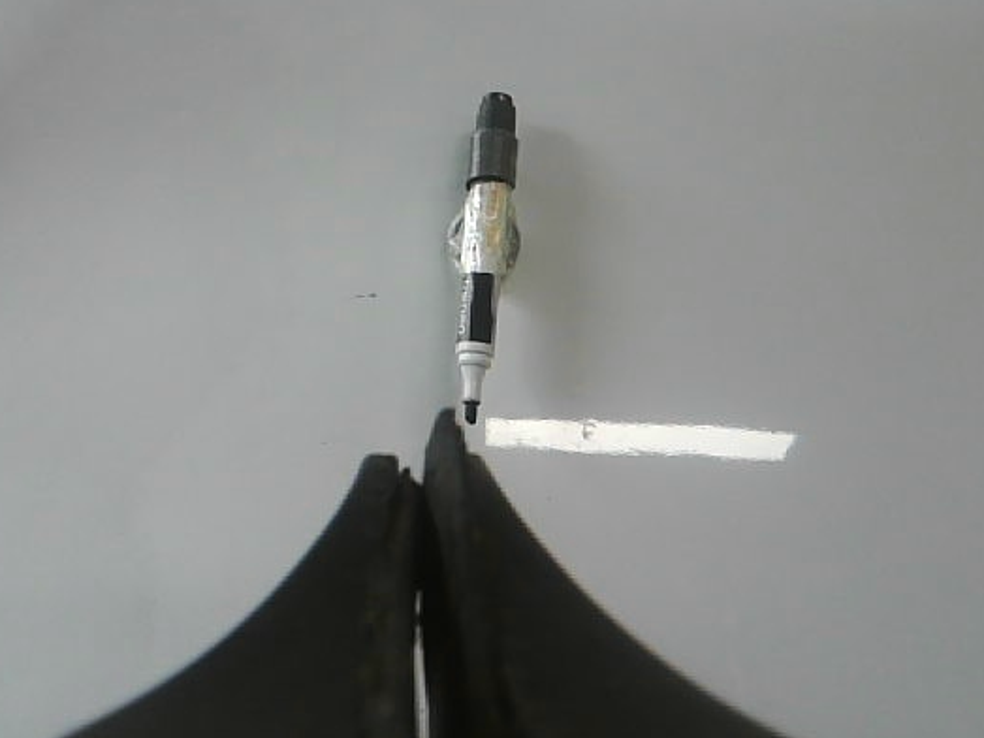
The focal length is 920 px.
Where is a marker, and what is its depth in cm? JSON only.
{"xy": [482, 247], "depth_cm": 36.4}
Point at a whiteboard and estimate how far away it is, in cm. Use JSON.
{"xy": [108, 277], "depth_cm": 38.8}
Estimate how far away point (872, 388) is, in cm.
37.5
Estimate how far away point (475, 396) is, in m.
0.352
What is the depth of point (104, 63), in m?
0.410
